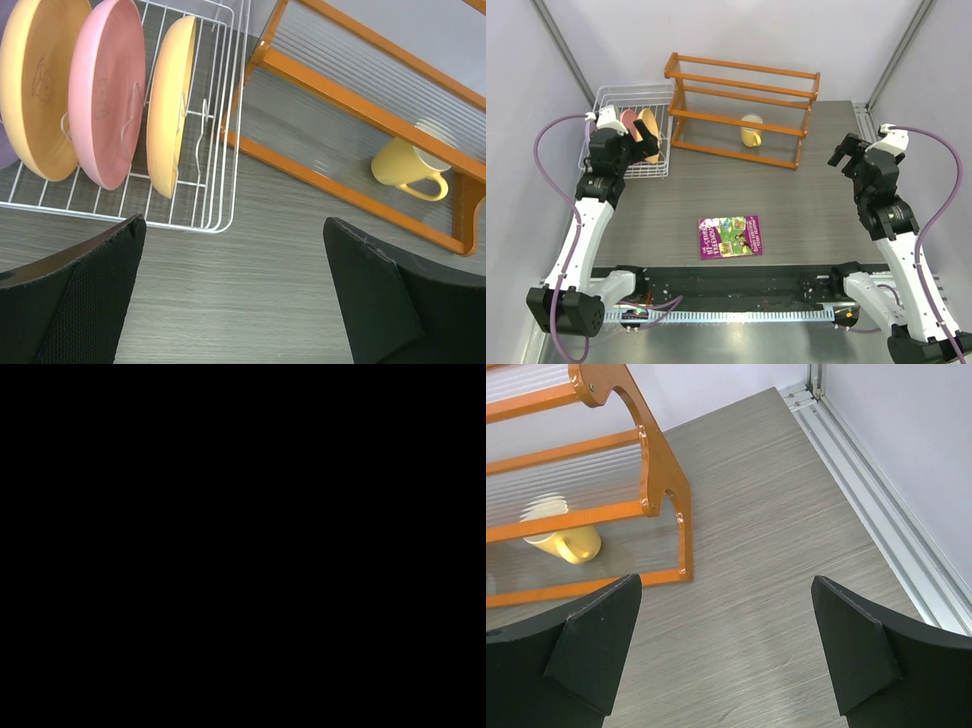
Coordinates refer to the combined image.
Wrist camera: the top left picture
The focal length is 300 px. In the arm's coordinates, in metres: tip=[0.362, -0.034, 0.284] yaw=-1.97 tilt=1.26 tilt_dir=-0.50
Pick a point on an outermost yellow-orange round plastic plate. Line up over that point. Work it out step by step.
Outermost yellow-orange round plastic plate: pixel (38, 84)
Going straight down, the gripper lands at: (177, 268)
Gap right in the picture ≈ -0.161 m
Gap up in the picture ≈ 0.158 m
Picture right, in the arm's axes = (cos(yaw), sin(yaw)) = (cos(-1.97), sin(-1.97)) = (-0.389, -0.921)
Picture up, in the arm's axes = (-sin(yaw), cos(yaw)) = (0.921, -0.389)
Move = gap right · picture right + gap up · picture up = -0.161 · (-0.389, -0.921) + 0.158 · (0.921, -0.389) = (0.208, 0.087) m
New position = tip + move = (0.362, -0.034) + (0.208, 0.087) = (0.570, 0.053) m
Length of the move = √(0.208² + 0.087²) = 0.225 m
Already lined up (within 0.02 m)? 0.225 ≥ 0.02, so no
